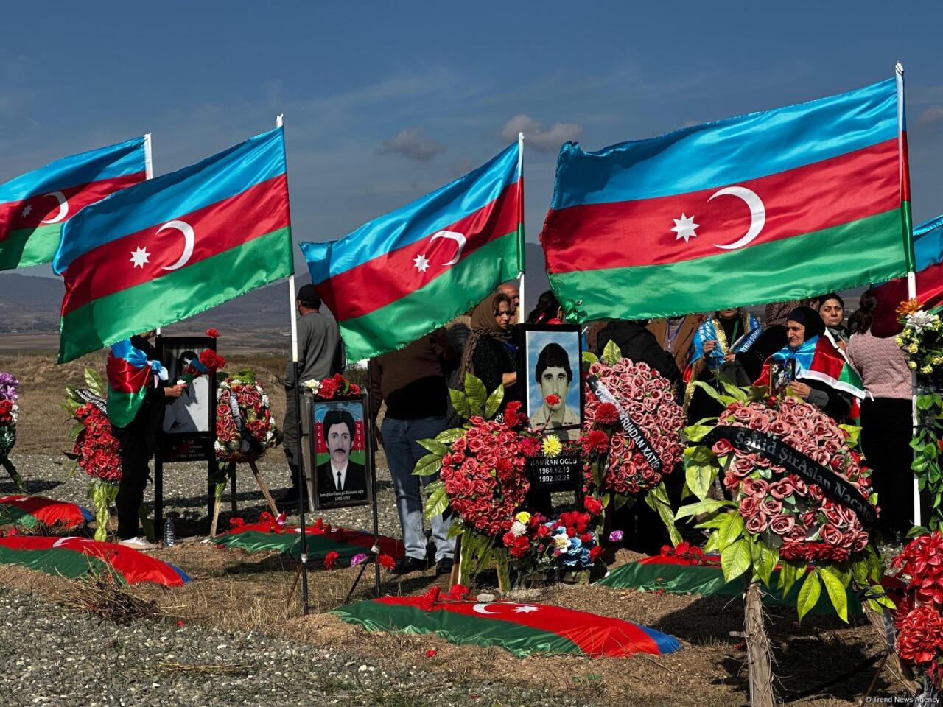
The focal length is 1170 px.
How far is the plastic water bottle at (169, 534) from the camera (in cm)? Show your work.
Edges: (169, 517), (169, 547)
Physical span ≈ 27.5 cm
Apparent span = 547 - 517 = 30 px
Distance from the camera = focal length × physical span / apparent span = 1170 × 27.5 / 30 = 1072.5 cm
